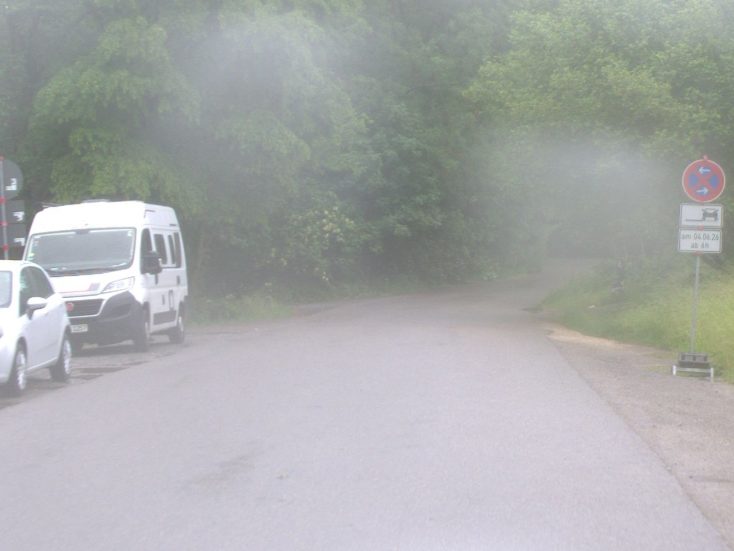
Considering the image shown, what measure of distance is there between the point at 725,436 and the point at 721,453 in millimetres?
1780

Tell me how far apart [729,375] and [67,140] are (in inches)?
1028

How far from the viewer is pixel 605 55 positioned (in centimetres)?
3945

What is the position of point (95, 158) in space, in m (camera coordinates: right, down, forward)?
(-6.72, -2.88, 46.56)

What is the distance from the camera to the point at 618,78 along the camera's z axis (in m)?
38.9

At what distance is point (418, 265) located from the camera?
6908 cm

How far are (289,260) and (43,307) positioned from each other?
1719 inches

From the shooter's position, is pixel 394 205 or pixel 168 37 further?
pixel 394 205

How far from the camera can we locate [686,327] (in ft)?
107

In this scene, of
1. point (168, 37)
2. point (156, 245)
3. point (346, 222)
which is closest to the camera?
point (156, 245)

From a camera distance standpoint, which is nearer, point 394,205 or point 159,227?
point 159,227

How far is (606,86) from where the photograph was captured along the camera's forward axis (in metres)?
42.6

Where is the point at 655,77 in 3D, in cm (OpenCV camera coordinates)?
(574, -391, 3728)

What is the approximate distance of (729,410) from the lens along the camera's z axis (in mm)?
18731

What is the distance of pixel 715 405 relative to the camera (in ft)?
63.9

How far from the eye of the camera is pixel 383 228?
212ft

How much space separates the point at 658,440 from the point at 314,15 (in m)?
32.2

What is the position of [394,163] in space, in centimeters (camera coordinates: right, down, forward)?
(96, -385, 6502)

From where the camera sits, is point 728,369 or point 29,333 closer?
point 29,333

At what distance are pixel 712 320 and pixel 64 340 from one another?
1070 centimetres

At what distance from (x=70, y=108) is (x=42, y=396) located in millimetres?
27166

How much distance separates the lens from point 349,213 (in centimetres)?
6412

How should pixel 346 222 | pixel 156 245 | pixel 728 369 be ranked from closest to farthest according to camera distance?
pixel 728 369
pixel 156 245
pixel 346 222
